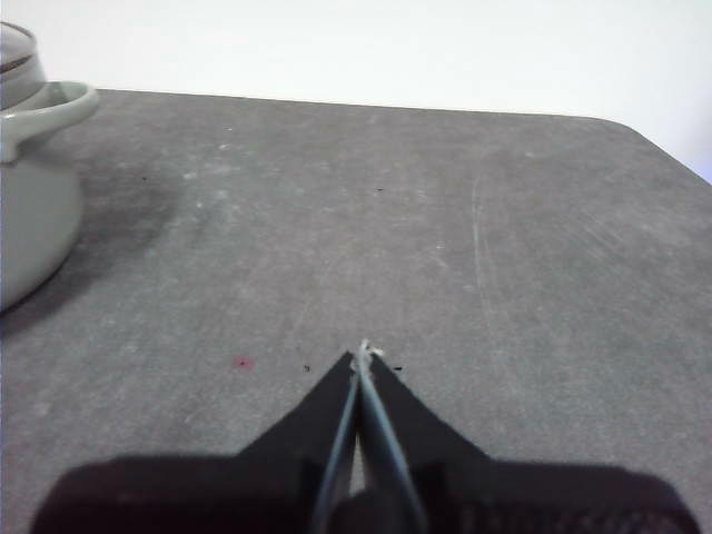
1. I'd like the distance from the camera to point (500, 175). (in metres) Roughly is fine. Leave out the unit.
0.54
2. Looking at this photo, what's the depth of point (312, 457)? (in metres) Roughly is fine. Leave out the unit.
0.08
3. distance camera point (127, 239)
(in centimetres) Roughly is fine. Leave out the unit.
38
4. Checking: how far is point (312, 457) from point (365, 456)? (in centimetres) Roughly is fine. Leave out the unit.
4
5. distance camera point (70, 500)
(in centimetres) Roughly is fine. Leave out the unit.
5
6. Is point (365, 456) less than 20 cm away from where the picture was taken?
Yes.
